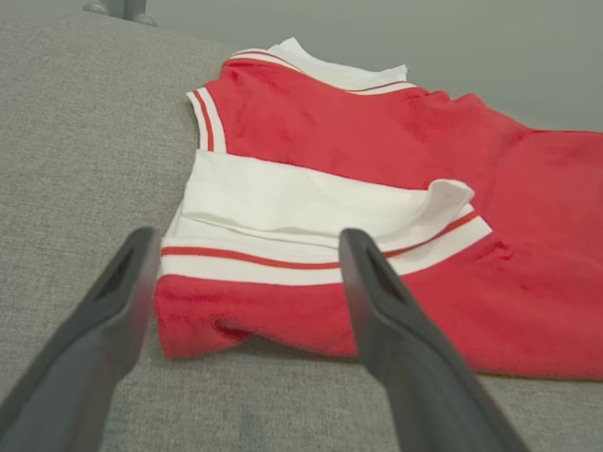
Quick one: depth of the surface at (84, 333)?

0.070m

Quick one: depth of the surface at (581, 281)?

0.238m

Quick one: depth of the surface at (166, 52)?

0.301m

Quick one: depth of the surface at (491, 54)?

0.677m

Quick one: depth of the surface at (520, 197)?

0.292m

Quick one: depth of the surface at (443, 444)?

0.065m

